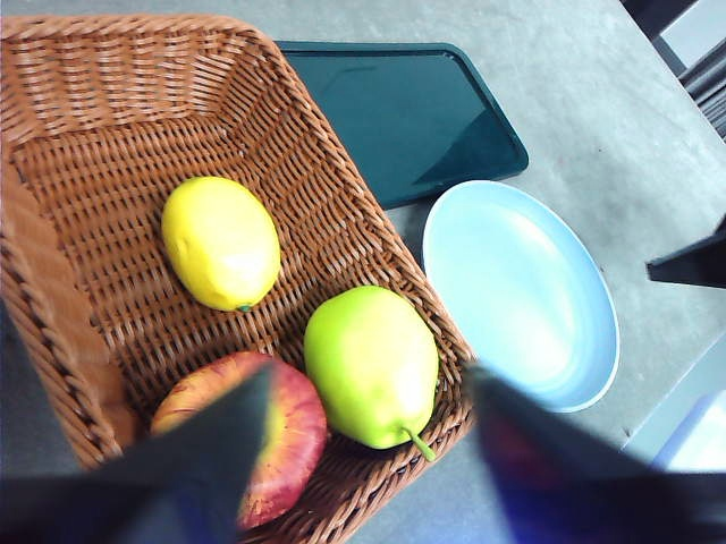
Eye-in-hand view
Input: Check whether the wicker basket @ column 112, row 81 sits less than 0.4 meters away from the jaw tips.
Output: yes
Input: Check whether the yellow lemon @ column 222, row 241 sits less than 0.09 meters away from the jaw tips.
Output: no
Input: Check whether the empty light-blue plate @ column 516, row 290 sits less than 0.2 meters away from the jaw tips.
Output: no
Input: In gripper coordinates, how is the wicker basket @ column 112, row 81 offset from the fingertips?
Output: left: 0.152 meters, then up: 0.070 meters, then forward: 0.217 meters
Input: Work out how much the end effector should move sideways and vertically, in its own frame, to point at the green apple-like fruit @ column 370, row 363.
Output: left: 0.002 meters, then down: 0.057 meters
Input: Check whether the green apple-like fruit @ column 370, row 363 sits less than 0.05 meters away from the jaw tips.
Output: no
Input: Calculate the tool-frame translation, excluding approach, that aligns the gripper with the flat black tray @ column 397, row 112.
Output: right: 0.022 meters, then up: 0.044 meters
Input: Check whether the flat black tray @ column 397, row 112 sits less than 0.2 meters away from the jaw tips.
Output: no
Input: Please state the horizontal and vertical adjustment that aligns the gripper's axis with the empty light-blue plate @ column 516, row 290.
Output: right: 0.123 meters, then down: 0.097 meters
